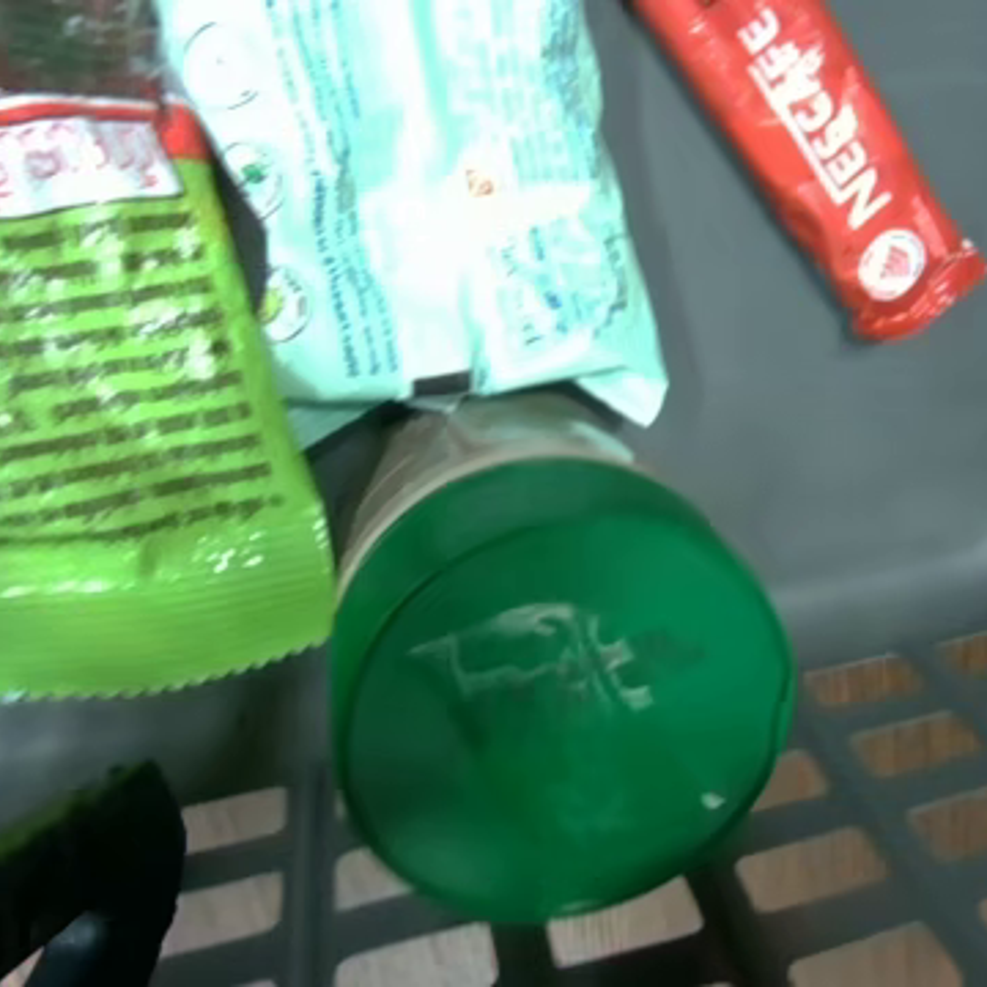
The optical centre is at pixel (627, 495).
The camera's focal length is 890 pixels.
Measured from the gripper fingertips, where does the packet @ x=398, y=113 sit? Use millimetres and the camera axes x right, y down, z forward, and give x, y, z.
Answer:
[-35, -94, 45]
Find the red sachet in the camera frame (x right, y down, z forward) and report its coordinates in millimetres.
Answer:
[28, -86, 175]
